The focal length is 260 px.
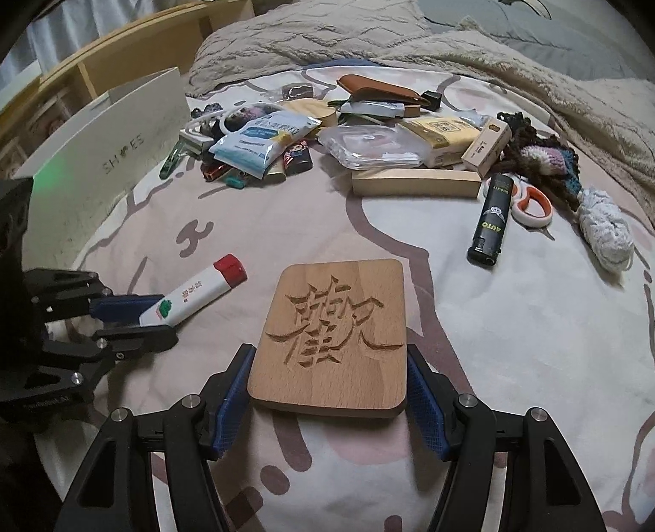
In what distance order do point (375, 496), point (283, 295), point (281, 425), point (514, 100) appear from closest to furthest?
1. point (375, 496)
2. point (281, 425)
3. point (283, 295)
4. point (514, 100)

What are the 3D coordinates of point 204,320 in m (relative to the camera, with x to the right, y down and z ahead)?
(-0.071, 0.031, 0.138)

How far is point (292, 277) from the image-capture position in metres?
0.134

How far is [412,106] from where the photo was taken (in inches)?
10.06

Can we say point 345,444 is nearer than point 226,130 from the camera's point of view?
Yes

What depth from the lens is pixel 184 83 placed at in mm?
445

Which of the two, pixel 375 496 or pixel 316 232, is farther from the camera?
pixel 316 232

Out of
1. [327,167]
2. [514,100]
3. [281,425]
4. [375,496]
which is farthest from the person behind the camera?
[514,100]

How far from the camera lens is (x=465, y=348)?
4.44 inches

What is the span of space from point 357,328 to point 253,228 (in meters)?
0.113

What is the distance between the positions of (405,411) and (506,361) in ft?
0.194

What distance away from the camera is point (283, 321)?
11.5 cm

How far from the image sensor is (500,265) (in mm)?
138

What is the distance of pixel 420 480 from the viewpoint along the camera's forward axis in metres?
0.078

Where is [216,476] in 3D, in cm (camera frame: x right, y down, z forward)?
(-5.1, 9.4, 8.3)

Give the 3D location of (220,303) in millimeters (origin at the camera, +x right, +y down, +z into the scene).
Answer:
(-63, 22, 144)

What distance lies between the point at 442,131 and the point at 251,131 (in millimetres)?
176

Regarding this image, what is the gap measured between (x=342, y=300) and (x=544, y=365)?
115mm

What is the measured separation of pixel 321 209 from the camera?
184 millimetres

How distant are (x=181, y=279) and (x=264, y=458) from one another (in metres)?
0.125

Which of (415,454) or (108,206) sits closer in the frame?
(415,454)

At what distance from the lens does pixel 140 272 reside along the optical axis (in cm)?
17.1

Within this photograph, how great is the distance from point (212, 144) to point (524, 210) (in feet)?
1.050
